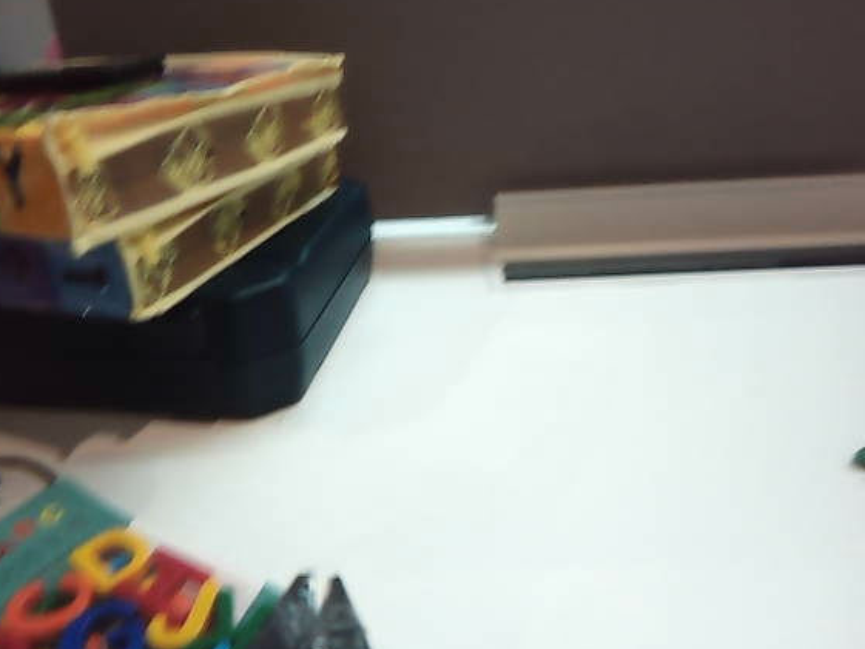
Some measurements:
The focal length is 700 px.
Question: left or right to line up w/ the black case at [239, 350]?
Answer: left

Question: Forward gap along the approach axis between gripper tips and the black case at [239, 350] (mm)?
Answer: 302 mm

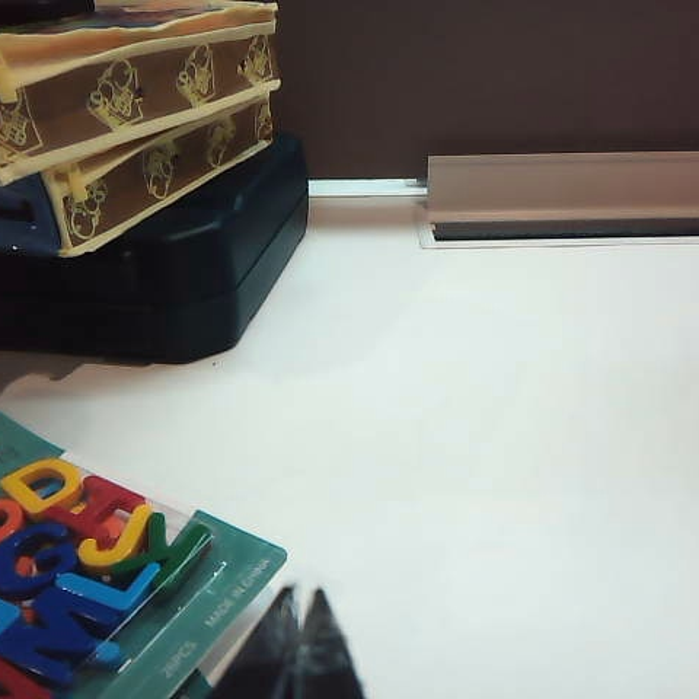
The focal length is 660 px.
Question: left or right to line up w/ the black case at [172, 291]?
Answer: left

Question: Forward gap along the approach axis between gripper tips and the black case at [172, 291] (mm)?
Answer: 309 mm

